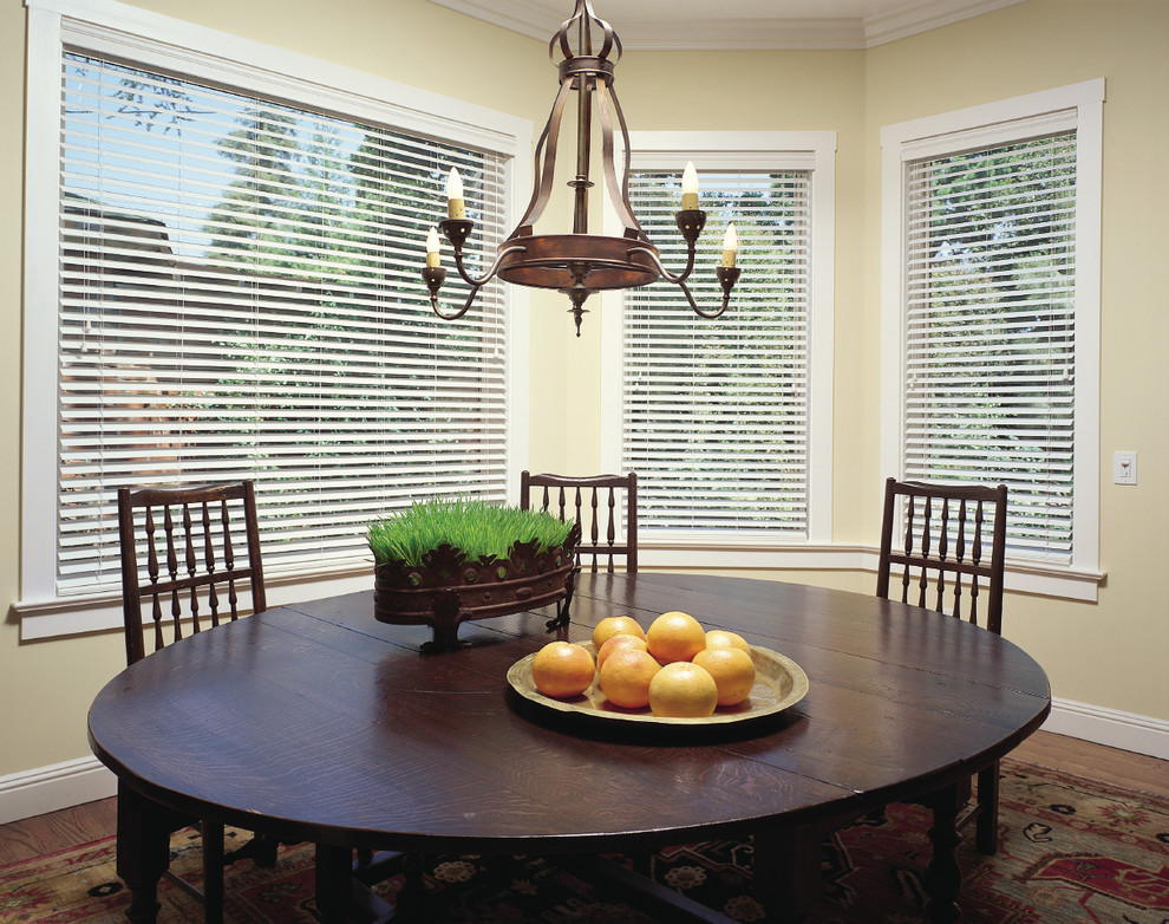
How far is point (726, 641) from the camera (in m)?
1.486
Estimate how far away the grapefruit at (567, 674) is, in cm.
135.1
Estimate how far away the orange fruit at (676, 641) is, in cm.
144.6
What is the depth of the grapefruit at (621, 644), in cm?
142.9
